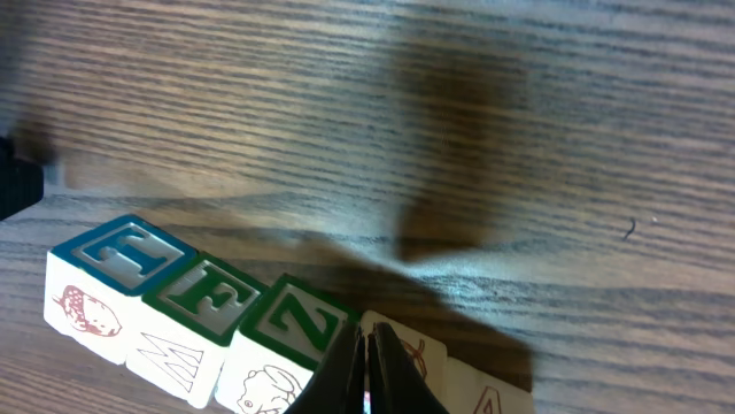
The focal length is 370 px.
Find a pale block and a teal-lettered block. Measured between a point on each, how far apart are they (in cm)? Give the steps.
Pale block: at (478, 395), depth ≈ 11.3 cm
Teal-lettered block: at (192, 311), depth ≈ 10.8 cm
Gap across the image ≈ 8.9 cm
Depth gap = 11.3 - 10.8 = 0.5 cm
Straight-line distance = √(gap across the image² + depth gap²) = √(8.9² + 0.5²) = 8.9 cm
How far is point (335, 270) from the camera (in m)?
0.121
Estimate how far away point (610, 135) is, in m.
0.088
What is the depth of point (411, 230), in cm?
10.9
